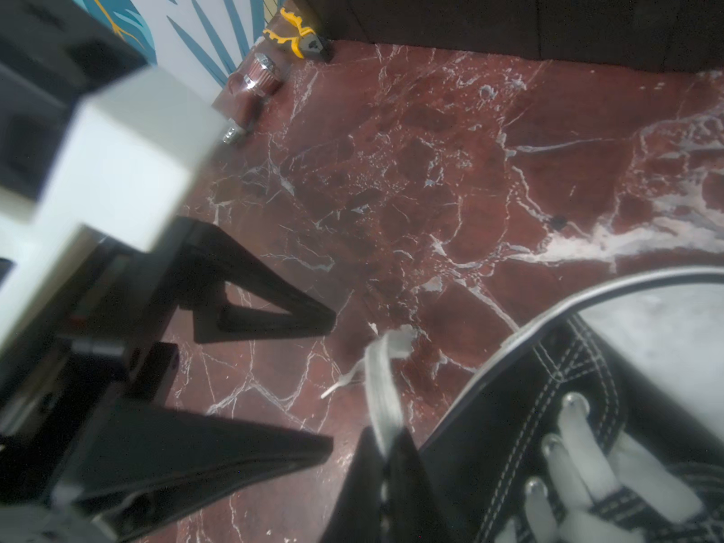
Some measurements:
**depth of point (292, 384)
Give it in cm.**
23.0 centimetres.

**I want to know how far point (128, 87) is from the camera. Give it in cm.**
6.4 centimetres.

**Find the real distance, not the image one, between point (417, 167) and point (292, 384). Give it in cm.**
18.0 centimetres.

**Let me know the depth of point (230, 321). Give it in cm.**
17.8 centimetres.

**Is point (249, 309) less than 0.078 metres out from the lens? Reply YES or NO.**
NO.

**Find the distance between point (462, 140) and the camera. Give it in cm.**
22.1 centimetres.

